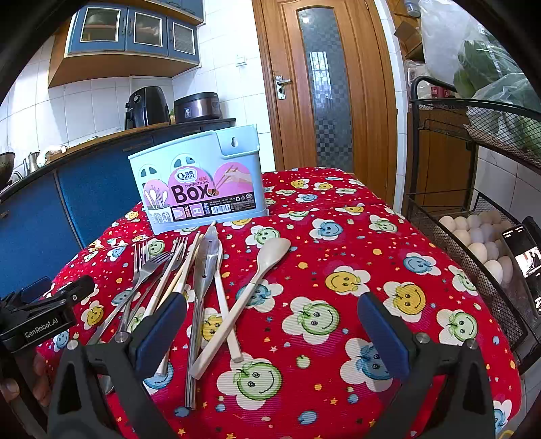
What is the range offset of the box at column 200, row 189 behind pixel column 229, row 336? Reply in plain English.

I'd say 5.1 in.

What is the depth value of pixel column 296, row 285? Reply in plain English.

I'd say 6.6 in.

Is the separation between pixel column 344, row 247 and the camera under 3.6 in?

No.

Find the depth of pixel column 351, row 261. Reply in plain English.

Close to 7.1 in.

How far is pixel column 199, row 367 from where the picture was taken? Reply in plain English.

Its depth is about 4.0 in.

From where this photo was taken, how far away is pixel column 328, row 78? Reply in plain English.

Around 40.5 in.

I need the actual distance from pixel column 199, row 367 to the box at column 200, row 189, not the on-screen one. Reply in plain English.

About 8.5 in.

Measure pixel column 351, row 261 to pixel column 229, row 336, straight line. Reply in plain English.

About 4.9 in.

